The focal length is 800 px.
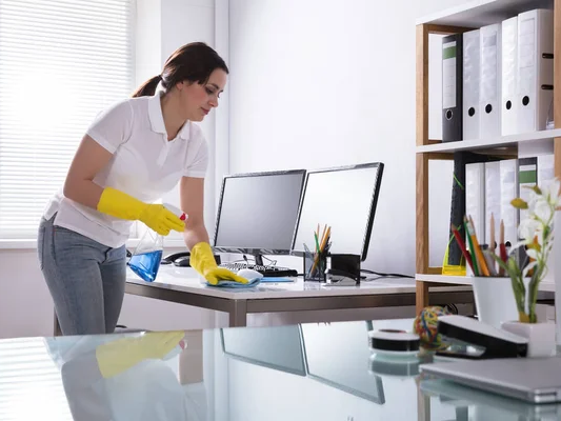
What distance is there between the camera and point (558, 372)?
2.71 ft

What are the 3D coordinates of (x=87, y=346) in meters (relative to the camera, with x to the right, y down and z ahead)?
(-0.26, 0.19, 1.08)

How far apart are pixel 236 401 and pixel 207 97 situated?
5.79 feet

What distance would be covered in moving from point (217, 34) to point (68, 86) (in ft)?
2.76

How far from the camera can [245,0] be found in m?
4.08

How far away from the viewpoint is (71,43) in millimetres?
4270

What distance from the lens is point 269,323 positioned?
321 cm

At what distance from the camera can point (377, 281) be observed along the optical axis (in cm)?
264

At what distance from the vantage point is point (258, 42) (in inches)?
156

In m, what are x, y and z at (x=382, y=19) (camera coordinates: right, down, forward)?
(0.39, -0.73, 3.04)

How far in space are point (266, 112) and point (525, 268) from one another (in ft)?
9.66

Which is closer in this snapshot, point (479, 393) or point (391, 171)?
point (479, 393)

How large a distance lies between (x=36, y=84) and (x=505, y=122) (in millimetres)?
2961

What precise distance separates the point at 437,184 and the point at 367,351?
173cm

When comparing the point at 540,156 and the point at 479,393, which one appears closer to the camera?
the point at 479,393

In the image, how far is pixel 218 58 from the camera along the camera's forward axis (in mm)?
2461

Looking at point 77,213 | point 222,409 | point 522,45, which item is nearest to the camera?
point 222,409

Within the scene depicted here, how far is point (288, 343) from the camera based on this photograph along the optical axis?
1.17 m

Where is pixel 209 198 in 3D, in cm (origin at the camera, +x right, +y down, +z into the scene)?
(-38, -7, 429)

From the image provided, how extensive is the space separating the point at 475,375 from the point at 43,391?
434 millimetres

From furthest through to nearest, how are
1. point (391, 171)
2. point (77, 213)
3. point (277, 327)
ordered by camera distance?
point (391, 171) → point (77, 213) → point (277, 327)

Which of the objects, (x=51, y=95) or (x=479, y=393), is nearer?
(x=479, y=393)

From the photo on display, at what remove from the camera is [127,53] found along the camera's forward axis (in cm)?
443
